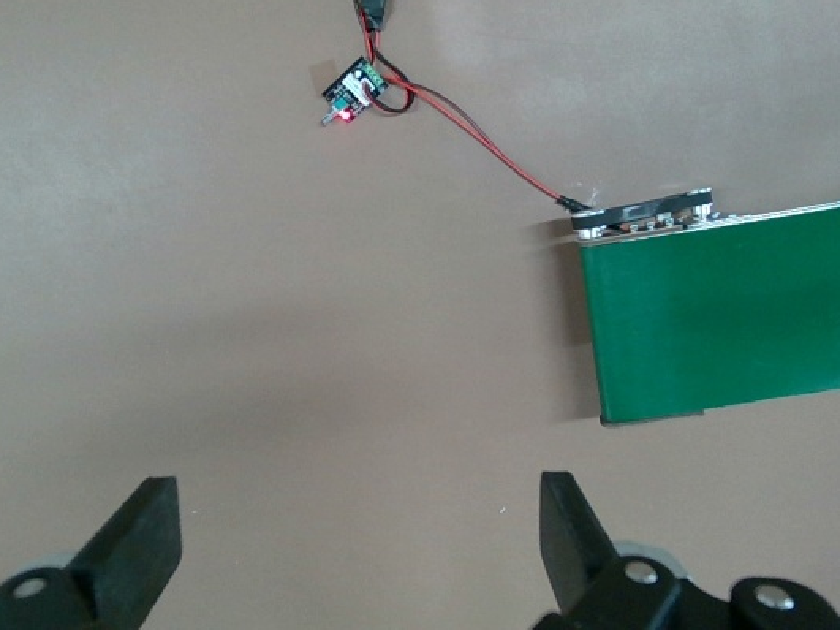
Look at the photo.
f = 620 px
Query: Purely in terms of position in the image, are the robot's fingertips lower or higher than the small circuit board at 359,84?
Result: In the image, the robot's fingertips appear lower than the small circuit board at 359,84.
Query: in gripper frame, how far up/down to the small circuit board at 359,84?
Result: Go 17.9 centimeters up.
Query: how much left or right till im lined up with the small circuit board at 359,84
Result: 2.7 centimeters left or so.
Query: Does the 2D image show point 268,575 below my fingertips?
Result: Yes.
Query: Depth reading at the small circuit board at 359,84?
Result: That's 53.6 centimeters.
